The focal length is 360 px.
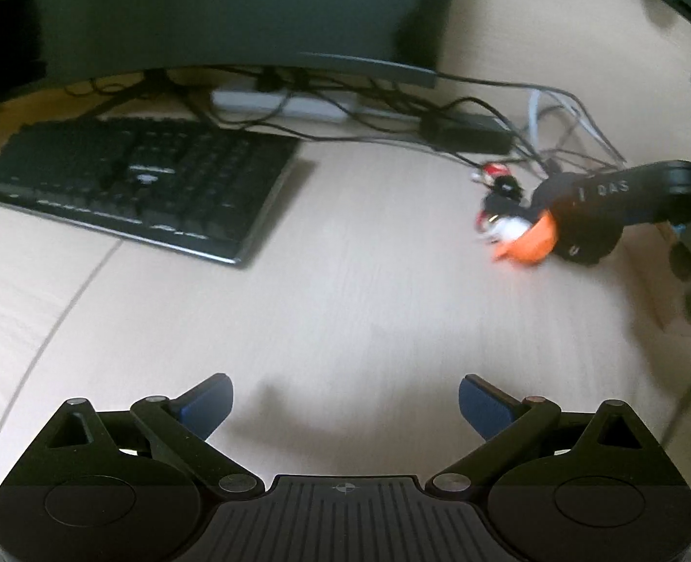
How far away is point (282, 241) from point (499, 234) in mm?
168

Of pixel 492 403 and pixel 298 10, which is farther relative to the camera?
pixel 298 10

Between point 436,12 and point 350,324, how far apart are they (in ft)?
0.847

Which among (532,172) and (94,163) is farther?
(532,172)

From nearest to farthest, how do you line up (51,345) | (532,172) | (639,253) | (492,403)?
(492,403)
(51,345)
(639,253)
(532,172)

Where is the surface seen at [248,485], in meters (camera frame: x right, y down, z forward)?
(-0.018, 0.039, 0.059)

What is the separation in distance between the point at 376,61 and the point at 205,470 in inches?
12.46

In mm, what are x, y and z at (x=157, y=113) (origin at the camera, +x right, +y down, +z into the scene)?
(-230, -207, 368)

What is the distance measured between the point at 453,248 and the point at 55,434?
26.7cm

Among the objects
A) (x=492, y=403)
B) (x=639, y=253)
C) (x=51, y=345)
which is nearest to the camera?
(x=492, y=403)

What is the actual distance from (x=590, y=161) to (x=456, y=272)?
335mm

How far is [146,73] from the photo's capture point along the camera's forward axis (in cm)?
36.1

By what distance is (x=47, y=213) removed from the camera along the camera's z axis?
0.238m

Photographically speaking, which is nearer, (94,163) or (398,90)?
(94,163)

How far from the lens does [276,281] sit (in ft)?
0.763

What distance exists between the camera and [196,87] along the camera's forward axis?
0.409 meters

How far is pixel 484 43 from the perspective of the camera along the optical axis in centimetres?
34.2

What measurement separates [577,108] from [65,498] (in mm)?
506

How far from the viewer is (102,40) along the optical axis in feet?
0.896

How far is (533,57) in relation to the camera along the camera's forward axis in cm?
33.4

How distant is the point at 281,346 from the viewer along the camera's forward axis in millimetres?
202

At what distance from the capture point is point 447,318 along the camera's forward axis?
0.226 m

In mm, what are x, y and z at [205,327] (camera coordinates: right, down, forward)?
(-83, 28, 204)
